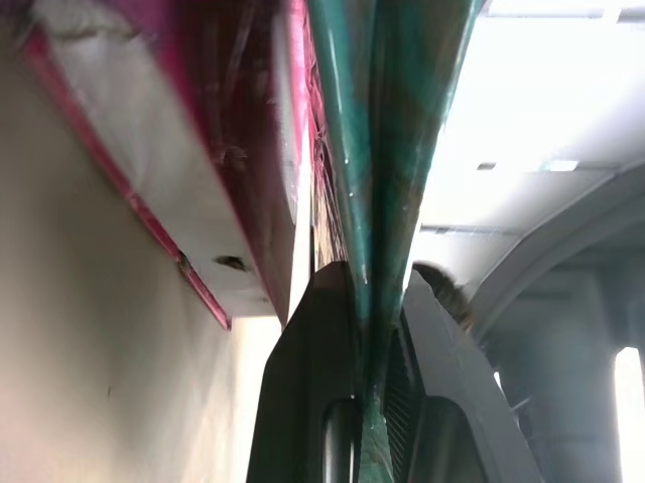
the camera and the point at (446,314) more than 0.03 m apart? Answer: Yes
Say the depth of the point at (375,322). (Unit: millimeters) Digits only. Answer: 68
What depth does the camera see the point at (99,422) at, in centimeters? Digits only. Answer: 9.7
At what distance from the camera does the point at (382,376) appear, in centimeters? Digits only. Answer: 7.2
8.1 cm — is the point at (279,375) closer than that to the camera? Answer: Yes
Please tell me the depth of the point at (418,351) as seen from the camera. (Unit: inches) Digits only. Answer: 2.4
